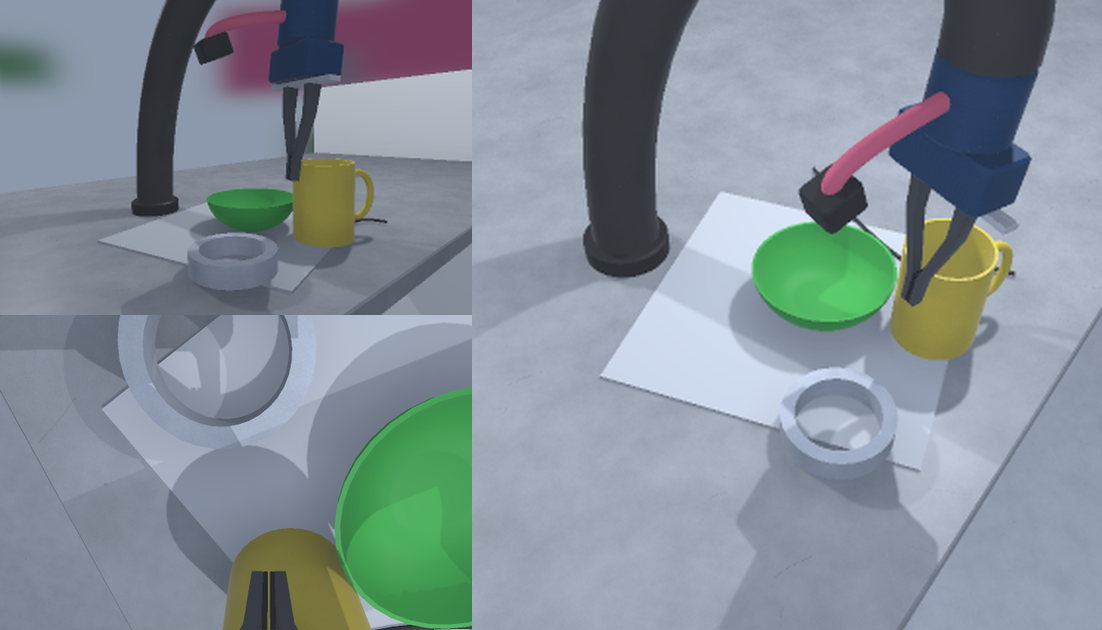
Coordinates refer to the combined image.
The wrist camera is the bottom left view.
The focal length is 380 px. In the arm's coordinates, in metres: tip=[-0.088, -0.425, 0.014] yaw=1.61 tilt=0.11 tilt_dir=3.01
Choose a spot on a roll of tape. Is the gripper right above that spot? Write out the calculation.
Roll of tape: pixel (182, 417)
Going straight down, the gripper lands at: (266, 503)
Offset right in the picture ≈ -0.046 m
Offset up in the picture ≈ 0.061 m
Picture right, in the arm's axes = (cos(yaw), sin(yaw)) = (cos(1.61), sin(1.61)) = (-0.039, 0.999)
Picture up, in the arm's axes = (-sin(yaw), cos(yaw)) = (-0.999, -0.039)
Move = offset right × picture right + offset up × picture up = -0.046 × (-0.039, 0.999) + 0.061 × (-0.999, -0.039) = (-0.059, -0.048) m
New position = tip + move = (-0.088, -0.425) + (-0.059, -0.048) = (-0.147, -0.473) m
Length of the move = √((-0.059)² + (-0.048)²) = 0.076 m
Lined up (within 0.02 m)? 0.076 ≥ 0.02, so no
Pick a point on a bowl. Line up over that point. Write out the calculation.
Bowl: pixel (447, 509)
Going straight down, the gripper lands at: (266, 503)
Offset right in the picture ≈ 0.119 m
Offset up in the picture ≈ -0.004 m
Picture right, in the arm's axes = (cos(yaw), sin(yaw)) = (cos(1.61), sin(1.61)) = (-0.039, 0.999)
Picture up, in the arm's axes = (-sin(yaw), cos(yaw)) = (-0.999, -0.039)
Move = offset right × picture right + offset up × picture up = 0.119 × (-0.039, 0.999) + (-0.004) × (-0.999, -0.039) = (-0.001, 0.119) m
New position = tip + move = (-0.088, -0.425) + (-0.001, 0.119) = (-0.089, -0.306) m
Length of the move = √((-0.001)² + 0.119²) = 0.119 m
Already lined up (within 0.02 m)? 0.119 ≥ 0.02, so no
